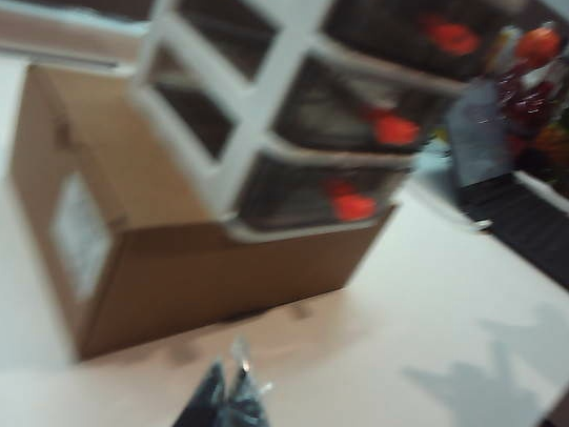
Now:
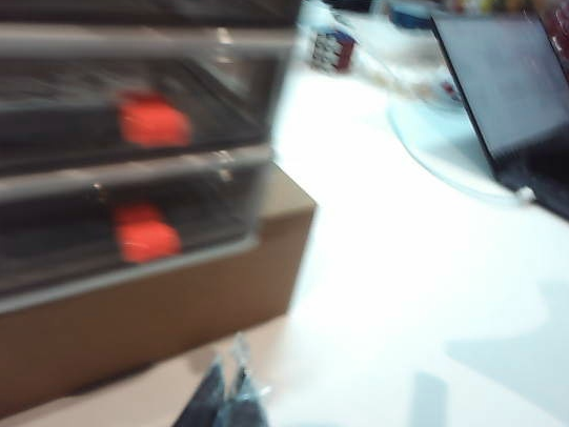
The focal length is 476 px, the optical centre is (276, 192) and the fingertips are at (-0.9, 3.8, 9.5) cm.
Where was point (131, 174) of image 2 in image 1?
[363, 161]
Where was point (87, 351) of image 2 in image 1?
[245, 289]
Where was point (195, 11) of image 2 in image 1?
[435, 63]
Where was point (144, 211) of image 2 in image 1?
[349, 188]
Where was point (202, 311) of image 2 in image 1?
[310, 274]
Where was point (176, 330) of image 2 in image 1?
[290, 285]
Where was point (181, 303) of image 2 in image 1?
[306, 264]
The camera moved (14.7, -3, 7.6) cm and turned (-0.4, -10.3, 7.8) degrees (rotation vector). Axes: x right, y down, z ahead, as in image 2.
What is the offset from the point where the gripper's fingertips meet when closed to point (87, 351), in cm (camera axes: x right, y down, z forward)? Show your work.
Same point in image 1: (245, 289)
Lens distortion: small
Without the rotation = (245, 289) rotated by (0.4, 10.3, -7.8) degrees = (344, 284)
Parallax in x = 344 - 87 = 257 px
Pixels from centre = 344 - 276 = 68 px
Depth = (focal length * move right - pixels from centre * move ahead) / parallax = (476 * 14.7 - 68 * 7.6) / 257 = (6997.2 - 516.8) / 257 = 6480.4 / 257 = 25.2 cm
Right of the camera = (x - centre x) * depth / focal length = (87 - 276) * 25.2 / 476 = -10.0 cm
Down from the camera = (y - centre y) * depth / focal length = (351 - 192) * 25.2 / 476 = 8.4 cm
Offset = (right, down, depth) - fingertips = (-10.0, 8.4, 25.2) - (-0.9, 3.8, 9.5) = (-9.1, 4.6, 15.7) cm
Between the fingers? no
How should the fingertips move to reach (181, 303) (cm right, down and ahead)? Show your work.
Same point in image 1: (306, 264)
Lens distortion: small
Without the rotation = (306, 264) rotated by (0.4, 10.3, -7.8) degrees = (403, 252)
Parallax in x = 403 - 181 = 222 px
Pixels from centre = 403 - 276 = 127 px
Depth = (focal length * move right - pixels from centre * move ahead) / parallax = (476 * 14.7 - 127 * 7.6) / 222 = (6997.2 - 965.2) / 222 = 6032 / 222 = 27.2 cm
Right of the camera = (x - centre x) * depth / focal length = (181 - 276) * 27.2 / 476 = -5.4 cm
Down from the camera = (y - centre y) * depth / focal length = (303 - 192) * 27.2 / 476 = 6.3 cm
Offset = (right, down, depth) - fingertips = (-5.4, 6.3, 27.2) - (-0.9, 3.8, 9.5) = (-4.5, 2.5, 17.7) cm
Between the fingers? no
